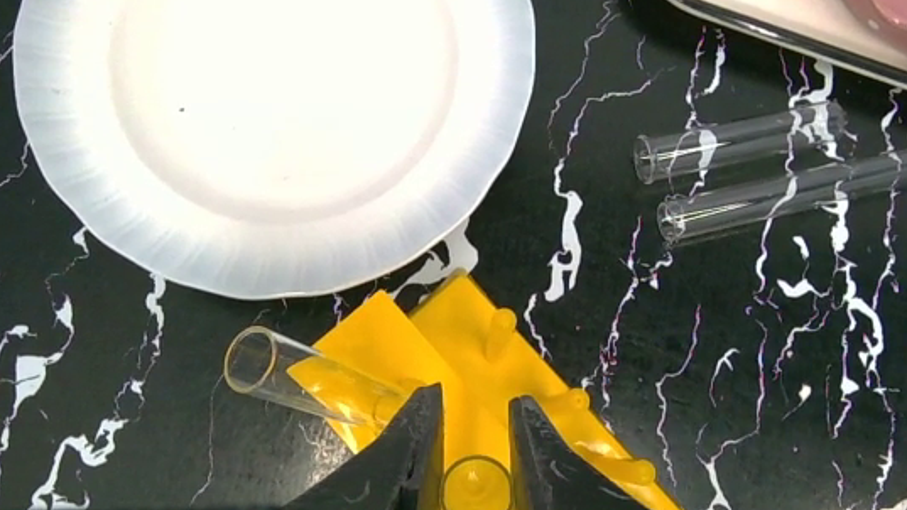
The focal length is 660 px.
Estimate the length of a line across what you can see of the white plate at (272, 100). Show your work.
Real size ~ 19.9 cm
Edge pixels: (19, 106), (526, 106)
Size in pixels = 526 - 19 = 507 px
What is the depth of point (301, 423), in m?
0.281
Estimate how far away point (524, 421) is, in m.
0.124
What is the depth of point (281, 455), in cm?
27.9
